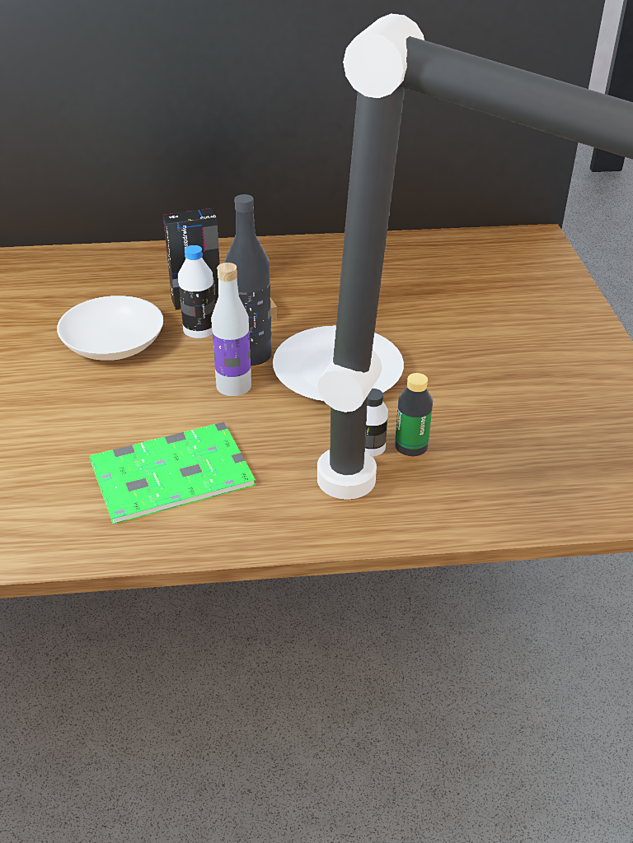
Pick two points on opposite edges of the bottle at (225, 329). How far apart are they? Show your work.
True span ≈ 5.8 cm
Edges: (212, 330), (248, 328)
Apparent span = √((248 - 212)² + (330 - 328)²) = 36 px
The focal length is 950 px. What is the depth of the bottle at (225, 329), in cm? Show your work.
Depth = focal length × true span / apparent span = 950 × 5.8 / 36 = 153.1 cm
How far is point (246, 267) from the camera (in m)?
1.548
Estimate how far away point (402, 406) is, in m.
1.435
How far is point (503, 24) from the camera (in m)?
1.806
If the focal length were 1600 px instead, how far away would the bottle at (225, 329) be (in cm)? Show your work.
Depth = focal length × true span / apparent span = 1600 × 5.8 / 36 = 257.8 cm
